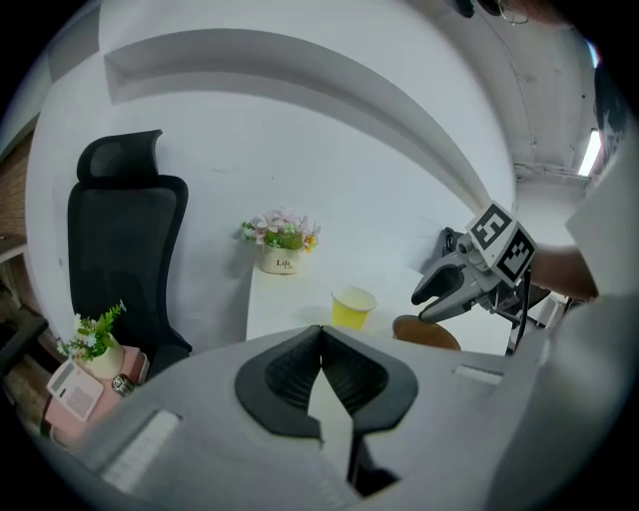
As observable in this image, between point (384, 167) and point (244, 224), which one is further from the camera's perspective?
point (384, 167)

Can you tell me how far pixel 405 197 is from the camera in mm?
653

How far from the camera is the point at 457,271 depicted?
18.2 cm

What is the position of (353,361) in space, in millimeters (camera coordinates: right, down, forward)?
(19, 60, 72)

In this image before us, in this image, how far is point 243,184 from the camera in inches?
16.68

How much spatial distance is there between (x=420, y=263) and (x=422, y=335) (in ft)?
2.748

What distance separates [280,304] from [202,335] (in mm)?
514

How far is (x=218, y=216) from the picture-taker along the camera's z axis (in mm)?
423

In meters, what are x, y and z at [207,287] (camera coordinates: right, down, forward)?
(-0.403, 0.121, 0.465)

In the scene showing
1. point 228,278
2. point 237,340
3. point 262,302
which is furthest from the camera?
point 237,340

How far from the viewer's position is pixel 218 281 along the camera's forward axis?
47.5 cm

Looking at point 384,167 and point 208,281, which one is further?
point 384,167

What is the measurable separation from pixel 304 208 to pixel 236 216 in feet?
0.752

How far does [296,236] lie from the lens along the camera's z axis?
409mm

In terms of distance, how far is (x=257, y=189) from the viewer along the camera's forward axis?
17.45 inches

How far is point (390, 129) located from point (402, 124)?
94 millimetres

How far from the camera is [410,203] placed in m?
0.677
